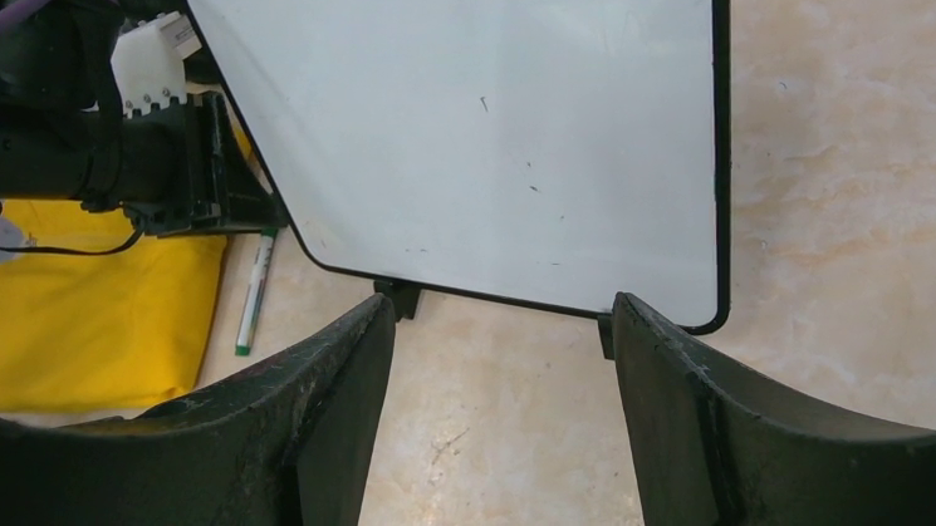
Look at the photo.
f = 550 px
The gap from the gripper tips to the marker is around 14.3 in.
With respect to the fingers, the whiteboard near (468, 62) is located on the left.
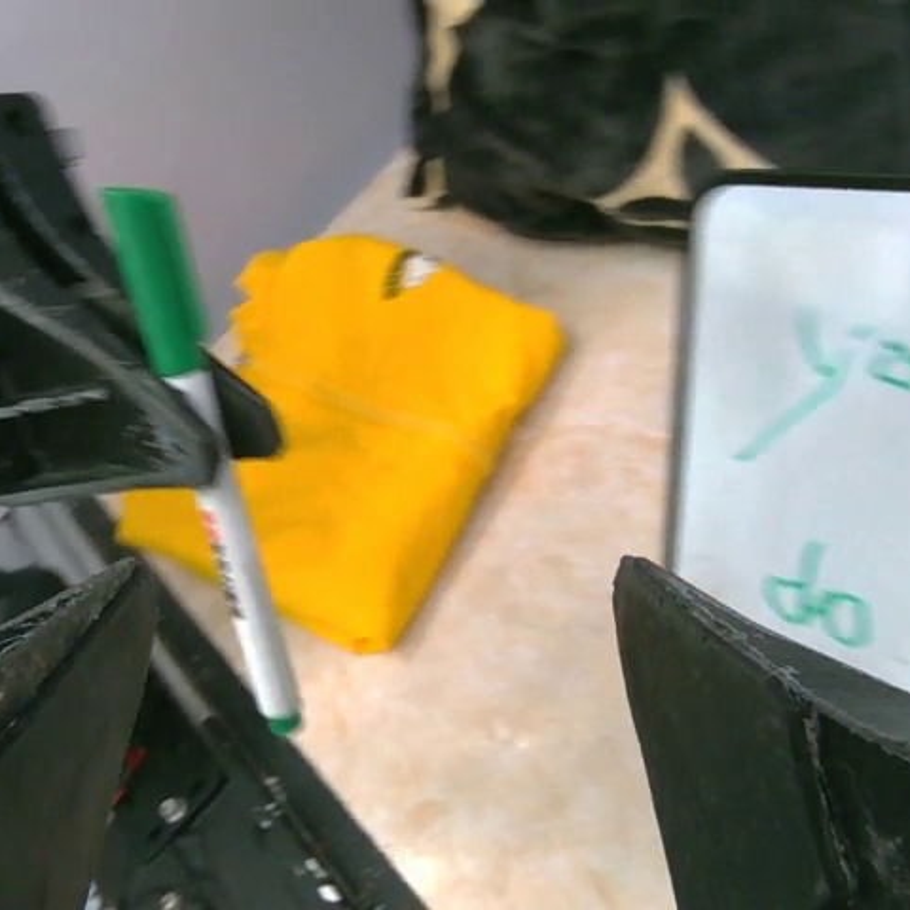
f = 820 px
The gap from the gripper tips to the marker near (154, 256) is around 3.3 in.
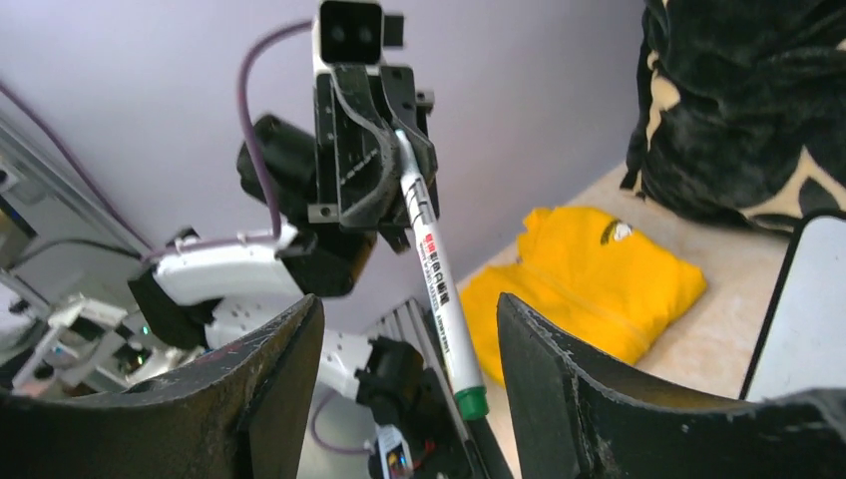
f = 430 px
The gap from the gripper tips to the marker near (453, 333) is around 0.7 in.
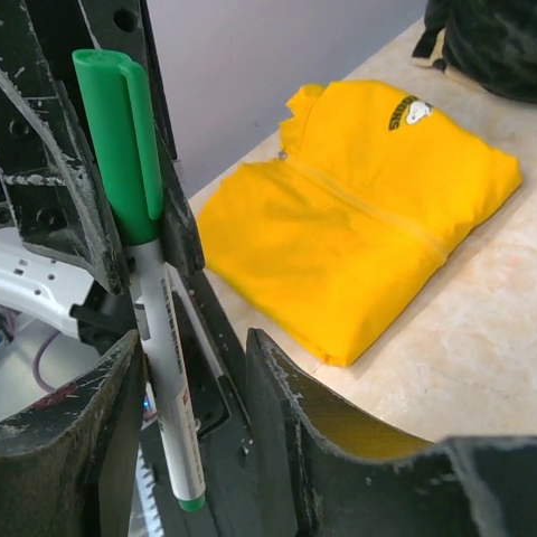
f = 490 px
The gap from the gripper tips to the marker is around 3.2 in.
